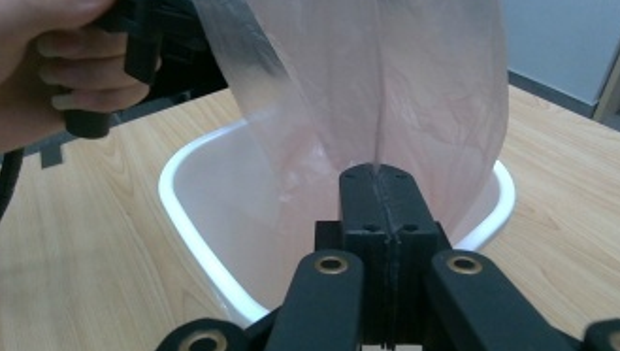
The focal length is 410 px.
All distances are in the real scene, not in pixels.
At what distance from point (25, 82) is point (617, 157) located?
0.504 metres

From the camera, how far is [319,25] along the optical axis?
0.380ft

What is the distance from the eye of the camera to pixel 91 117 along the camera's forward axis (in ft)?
0.792

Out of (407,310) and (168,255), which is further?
(168,255)

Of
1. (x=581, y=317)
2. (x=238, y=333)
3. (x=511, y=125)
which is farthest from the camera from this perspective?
(x=511, y=125)

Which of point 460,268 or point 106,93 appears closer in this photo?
point 460,268

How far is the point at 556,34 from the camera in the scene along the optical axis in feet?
4.572

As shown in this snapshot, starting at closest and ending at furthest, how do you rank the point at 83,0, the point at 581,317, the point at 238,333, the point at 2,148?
the point at 238,333 → the point at 83,0 → the point at 2,148 → the point at 581,317

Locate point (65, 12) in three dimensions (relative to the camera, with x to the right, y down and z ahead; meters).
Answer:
(-0.101, -0.068, 0.175)

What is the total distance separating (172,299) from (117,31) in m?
0.205

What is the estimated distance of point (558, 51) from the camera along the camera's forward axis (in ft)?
4.647

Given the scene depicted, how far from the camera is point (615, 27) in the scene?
4.075 feet

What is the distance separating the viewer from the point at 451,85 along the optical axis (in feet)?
0.439

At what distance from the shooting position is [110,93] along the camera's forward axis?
23.2 centimetres

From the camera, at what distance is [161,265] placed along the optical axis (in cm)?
34.5

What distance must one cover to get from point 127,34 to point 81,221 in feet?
0.823

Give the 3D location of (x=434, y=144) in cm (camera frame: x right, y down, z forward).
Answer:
(4.4, -1.1, 14.1)

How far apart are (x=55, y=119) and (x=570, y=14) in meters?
1.586

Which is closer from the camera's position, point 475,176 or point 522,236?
point 475,176

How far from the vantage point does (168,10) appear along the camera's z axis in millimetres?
189

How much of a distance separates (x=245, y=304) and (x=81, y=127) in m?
0.189

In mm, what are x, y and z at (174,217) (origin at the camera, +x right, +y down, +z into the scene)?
(-51, 16, 159)

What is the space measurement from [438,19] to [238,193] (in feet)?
0.441
